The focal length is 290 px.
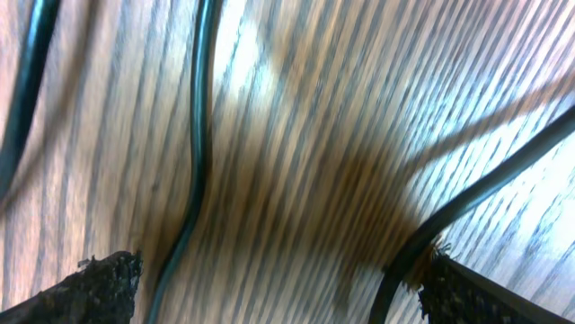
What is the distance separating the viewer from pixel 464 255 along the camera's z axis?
93 mm

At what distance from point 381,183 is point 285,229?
0.110 ft

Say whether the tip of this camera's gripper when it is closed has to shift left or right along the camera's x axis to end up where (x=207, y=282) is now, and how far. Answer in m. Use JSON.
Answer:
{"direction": "left", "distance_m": 0.027}

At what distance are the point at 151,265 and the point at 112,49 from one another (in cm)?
7.1

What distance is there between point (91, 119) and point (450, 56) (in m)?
0.104

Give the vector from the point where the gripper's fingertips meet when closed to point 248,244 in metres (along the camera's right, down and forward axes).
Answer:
(-0.012, -0.007, 0.003)

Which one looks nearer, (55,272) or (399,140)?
(399,140)

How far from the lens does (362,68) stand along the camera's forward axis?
0.258 feet

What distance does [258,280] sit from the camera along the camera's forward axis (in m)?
0.101

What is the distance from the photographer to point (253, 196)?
0.301ft

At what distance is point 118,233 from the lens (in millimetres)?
99

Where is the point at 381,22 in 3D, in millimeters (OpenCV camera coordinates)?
(25, -35, 75)

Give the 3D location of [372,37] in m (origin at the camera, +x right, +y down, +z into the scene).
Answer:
(0.023, -0.032, 0.076)

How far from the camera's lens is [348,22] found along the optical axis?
0.075 meters

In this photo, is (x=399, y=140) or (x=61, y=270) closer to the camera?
(x=399, y=140)

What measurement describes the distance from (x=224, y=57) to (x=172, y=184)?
0.042 m

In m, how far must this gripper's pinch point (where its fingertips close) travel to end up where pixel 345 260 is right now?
0.021

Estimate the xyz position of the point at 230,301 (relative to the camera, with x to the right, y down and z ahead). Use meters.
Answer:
(-0.020, 0.051, 0.105)

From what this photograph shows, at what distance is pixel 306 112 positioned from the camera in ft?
0.272

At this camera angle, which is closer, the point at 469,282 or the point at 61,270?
the point at 469,282

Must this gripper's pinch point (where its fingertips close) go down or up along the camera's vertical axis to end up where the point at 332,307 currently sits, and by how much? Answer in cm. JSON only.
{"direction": "down", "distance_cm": 1.7}

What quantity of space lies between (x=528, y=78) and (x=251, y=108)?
0.075 meters

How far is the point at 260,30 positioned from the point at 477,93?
2.39 inches

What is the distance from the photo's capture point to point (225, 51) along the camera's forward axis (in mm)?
79

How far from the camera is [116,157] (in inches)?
3.57
